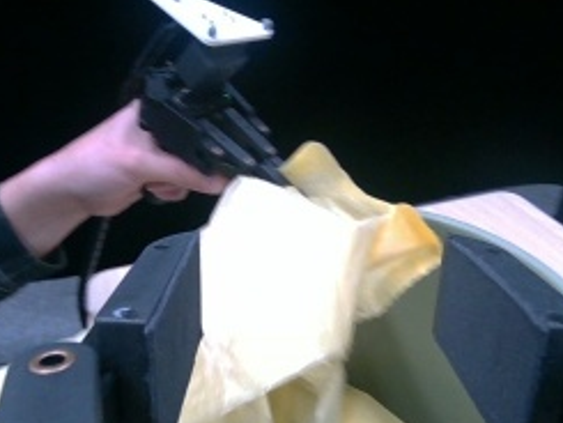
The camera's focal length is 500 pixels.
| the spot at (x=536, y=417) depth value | 7.4 cm |
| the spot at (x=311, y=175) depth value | 33.3 cm |
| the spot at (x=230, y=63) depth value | 33.8 cm |
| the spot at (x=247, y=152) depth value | 35.1 cm |
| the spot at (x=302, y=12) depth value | 118.3 cm |
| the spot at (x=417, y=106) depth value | 139.8 cm |
